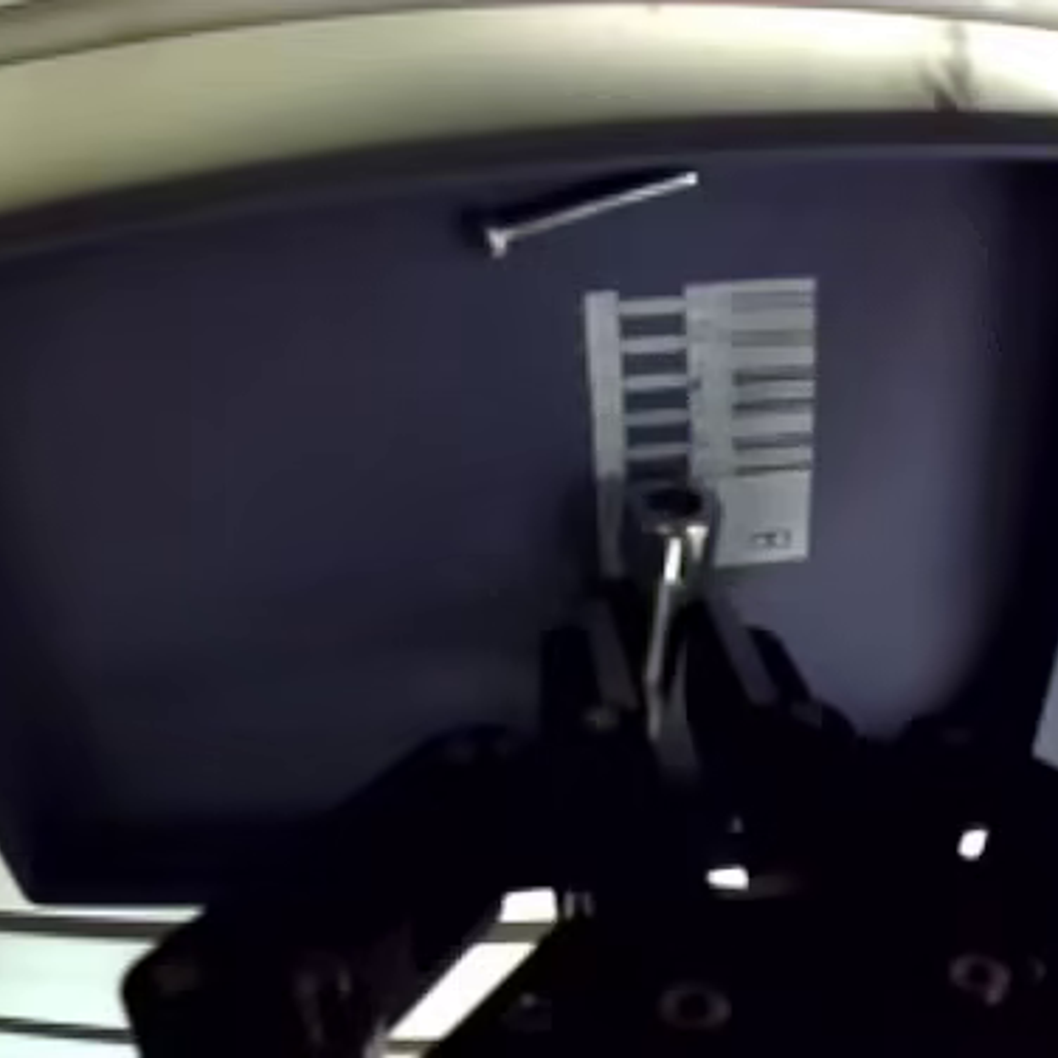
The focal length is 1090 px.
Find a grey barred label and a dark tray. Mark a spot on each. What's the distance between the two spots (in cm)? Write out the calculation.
Grey barred label: pixel (713, 381), depth ≈ 16.4 cm
Dark tray: pixel (181, 507), depth ≈ 17.6 cm
Gap across the image ≈ 8.8 cm
Depth gap = 17.6 - 16.4 = 1.2 cm
Total distance = √(gap across the image² + depth gap²) = √(8.8² + 1.2²) = 8.9 cm
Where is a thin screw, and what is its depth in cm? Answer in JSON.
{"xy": [589, 206], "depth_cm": 14.6}
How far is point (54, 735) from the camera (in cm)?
19.5
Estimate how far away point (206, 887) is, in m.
0.193
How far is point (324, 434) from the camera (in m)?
0.169
